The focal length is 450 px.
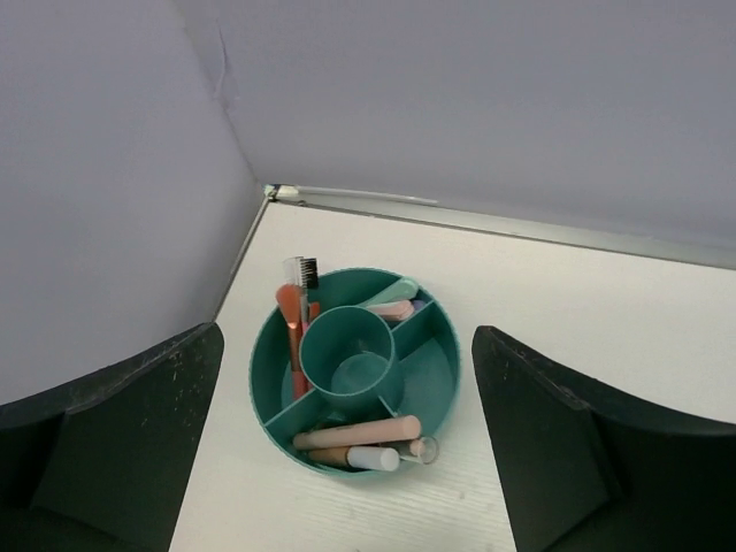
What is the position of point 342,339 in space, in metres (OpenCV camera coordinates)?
(-0.017, 0.044, 0.348)

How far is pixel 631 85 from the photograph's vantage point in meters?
0.316

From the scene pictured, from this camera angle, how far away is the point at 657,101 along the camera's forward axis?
0.322 meters

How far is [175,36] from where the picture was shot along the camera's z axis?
0.378 m

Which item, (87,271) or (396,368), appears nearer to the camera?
(396,368)

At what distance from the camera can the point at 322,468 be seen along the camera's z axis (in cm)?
29.6

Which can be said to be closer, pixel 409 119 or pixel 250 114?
pixel 409 119

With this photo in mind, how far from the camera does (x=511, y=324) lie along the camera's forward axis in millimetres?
405

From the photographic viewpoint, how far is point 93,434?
81mm

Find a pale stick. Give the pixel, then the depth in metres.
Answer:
[391, 304], 0.331 metres

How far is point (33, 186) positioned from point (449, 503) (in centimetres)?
36.8

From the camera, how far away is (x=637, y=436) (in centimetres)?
6.1

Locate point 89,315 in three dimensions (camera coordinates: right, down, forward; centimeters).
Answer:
(-21.6, 2.6, 35.0)

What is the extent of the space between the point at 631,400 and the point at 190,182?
429 millimetres

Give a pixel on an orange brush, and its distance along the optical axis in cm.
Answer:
(289, 304), 33.0 cm

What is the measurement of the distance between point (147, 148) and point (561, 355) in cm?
39.3

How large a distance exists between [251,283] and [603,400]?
42.0cm

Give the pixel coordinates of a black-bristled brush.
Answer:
(305, 271)

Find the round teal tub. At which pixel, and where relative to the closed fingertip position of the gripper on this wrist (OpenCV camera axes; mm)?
(255, 374), offset (-72, 49, 175)

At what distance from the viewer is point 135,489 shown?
0.314ft

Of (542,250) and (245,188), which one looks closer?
(542,250)
